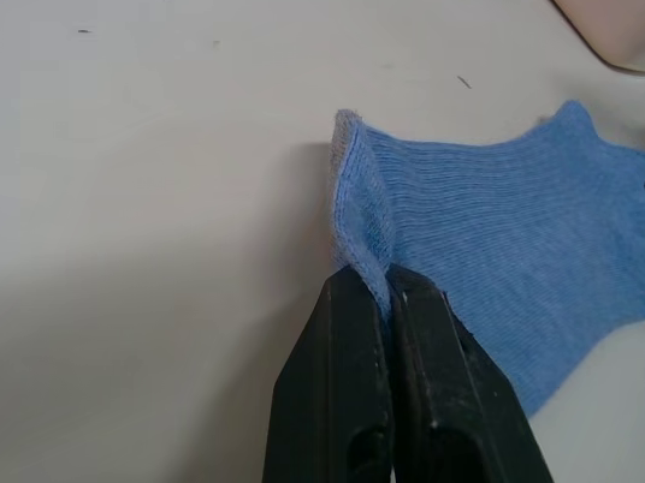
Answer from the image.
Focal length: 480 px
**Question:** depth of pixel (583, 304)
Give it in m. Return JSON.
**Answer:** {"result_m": 0.142}

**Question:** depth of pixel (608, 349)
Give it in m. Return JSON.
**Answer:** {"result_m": 0.150}

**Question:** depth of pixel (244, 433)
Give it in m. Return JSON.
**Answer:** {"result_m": 0.082}

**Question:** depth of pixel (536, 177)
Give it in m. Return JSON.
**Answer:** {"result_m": 0.163}

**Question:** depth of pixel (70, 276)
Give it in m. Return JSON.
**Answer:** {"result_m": 0.081}

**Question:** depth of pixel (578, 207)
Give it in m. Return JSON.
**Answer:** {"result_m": 0.172}

